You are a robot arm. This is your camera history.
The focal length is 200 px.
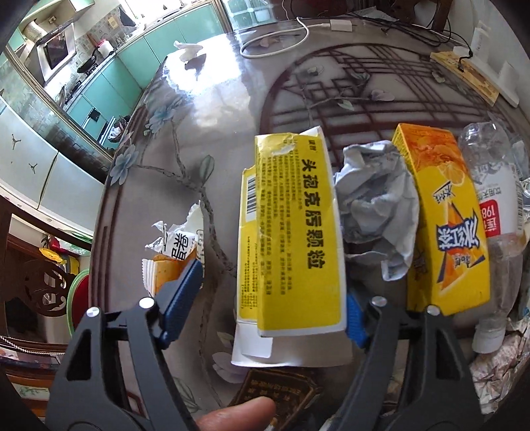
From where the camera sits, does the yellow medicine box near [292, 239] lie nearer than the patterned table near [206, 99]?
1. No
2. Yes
2.
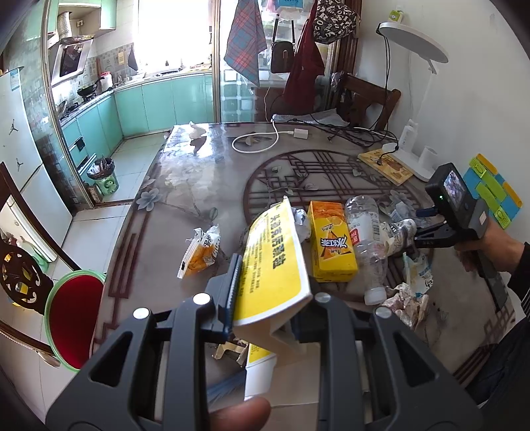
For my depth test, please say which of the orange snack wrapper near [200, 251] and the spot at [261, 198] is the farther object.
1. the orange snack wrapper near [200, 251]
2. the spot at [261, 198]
2.
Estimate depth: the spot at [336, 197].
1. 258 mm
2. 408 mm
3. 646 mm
2.
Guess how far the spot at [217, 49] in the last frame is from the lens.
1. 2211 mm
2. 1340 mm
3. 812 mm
3.
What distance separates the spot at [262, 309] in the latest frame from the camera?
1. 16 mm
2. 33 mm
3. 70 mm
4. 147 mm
3.
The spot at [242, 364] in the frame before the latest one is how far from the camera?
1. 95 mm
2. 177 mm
1.
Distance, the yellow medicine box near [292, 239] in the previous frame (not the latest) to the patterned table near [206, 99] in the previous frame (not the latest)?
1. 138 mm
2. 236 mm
2.
